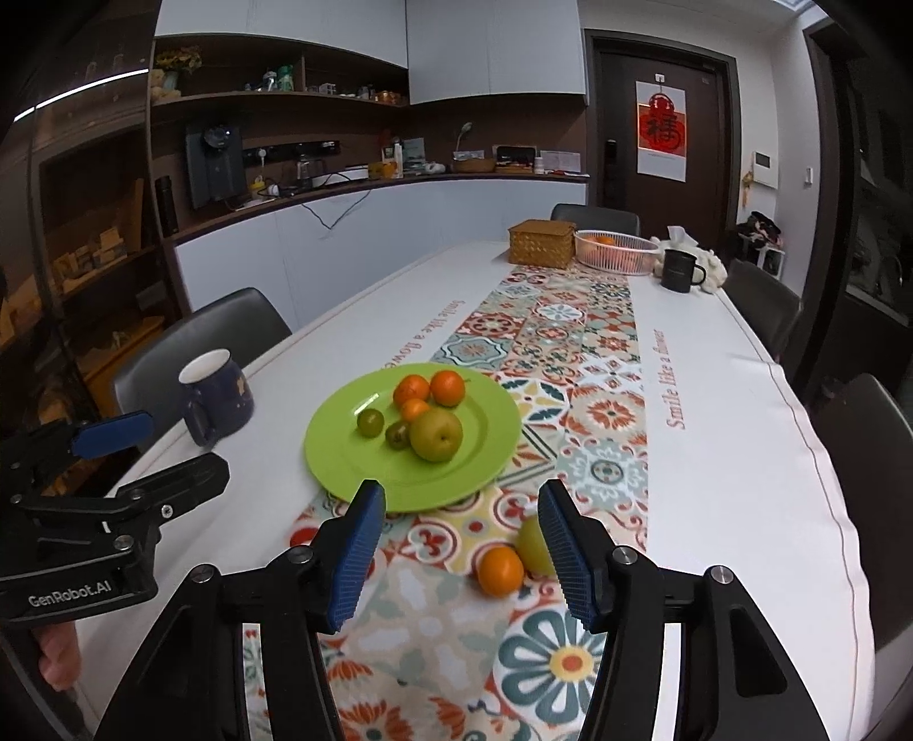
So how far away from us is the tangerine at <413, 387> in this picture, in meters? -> 0.369 meters
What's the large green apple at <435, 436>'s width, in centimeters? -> 4.7 centimeters
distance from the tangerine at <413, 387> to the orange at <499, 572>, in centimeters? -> 21.6 centimeters
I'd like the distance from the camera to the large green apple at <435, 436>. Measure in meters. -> 0.303 meters
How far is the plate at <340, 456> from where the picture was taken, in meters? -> 0.329 meters
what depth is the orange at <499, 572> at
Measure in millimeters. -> 210 millimeters
